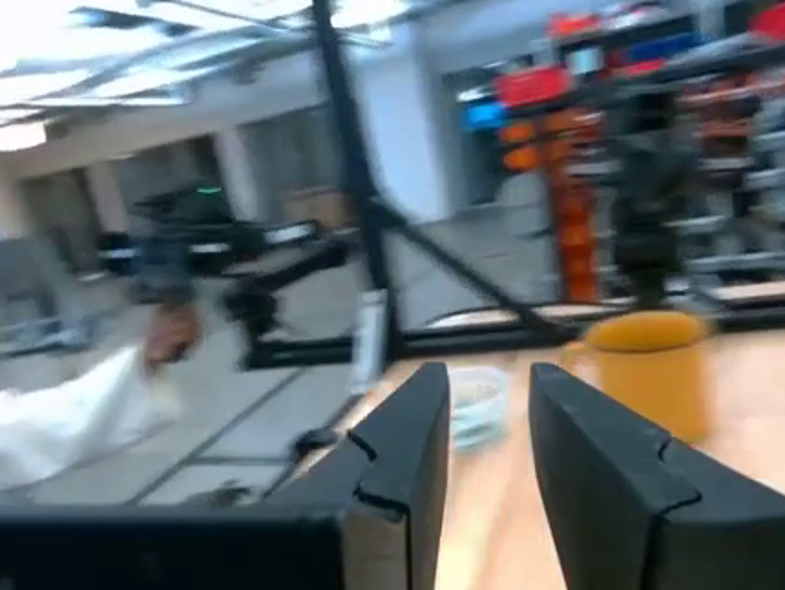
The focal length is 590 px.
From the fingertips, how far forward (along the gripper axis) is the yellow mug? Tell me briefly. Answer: Approx. 33.6 cm.
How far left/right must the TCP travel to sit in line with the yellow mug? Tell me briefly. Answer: Probably 17.9 cm right.
